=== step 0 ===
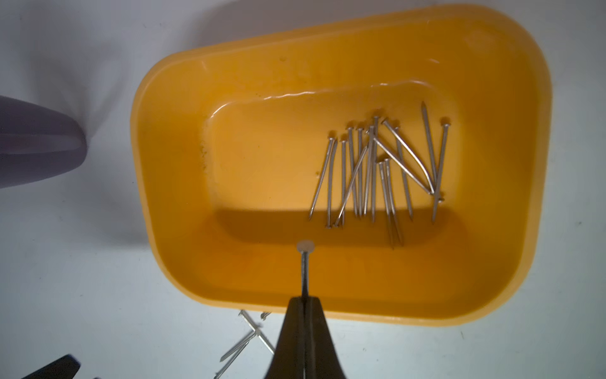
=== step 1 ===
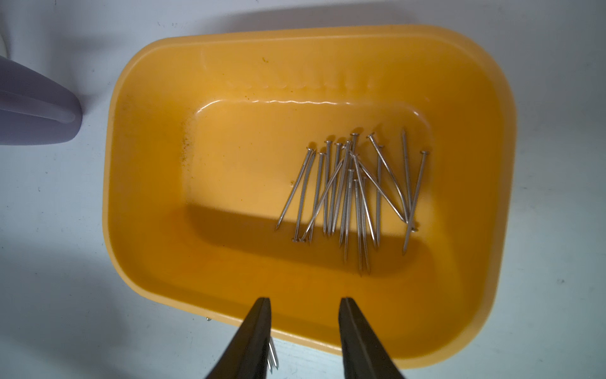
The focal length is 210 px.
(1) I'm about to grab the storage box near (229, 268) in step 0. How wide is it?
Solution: Around 166 millimeters, I'd say.
